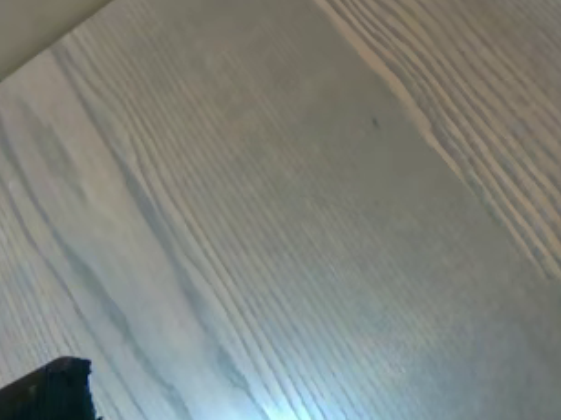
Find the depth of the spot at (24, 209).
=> 472 mm
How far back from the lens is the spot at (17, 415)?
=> 84 mm
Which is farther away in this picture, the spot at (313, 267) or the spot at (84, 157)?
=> the spot at (84, 157)
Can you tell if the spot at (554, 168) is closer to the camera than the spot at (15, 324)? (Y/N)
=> Y
